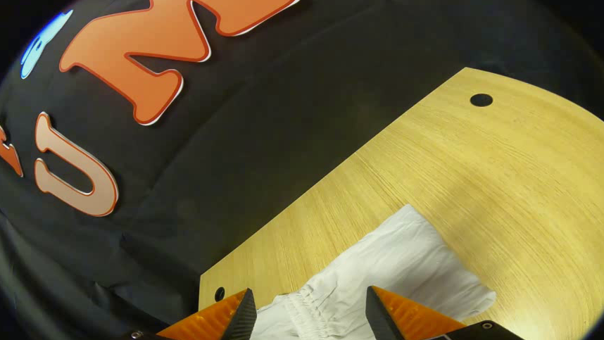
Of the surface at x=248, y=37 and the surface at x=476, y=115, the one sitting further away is the surface at x=476, y=115.
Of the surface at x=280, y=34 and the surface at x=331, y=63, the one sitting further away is the surface at x=331, y=63.
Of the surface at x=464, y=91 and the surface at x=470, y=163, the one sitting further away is the surface at x=464, y=91.
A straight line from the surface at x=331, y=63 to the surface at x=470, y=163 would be 11.9 in long.
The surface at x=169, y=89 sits 11.6 in from the camera.
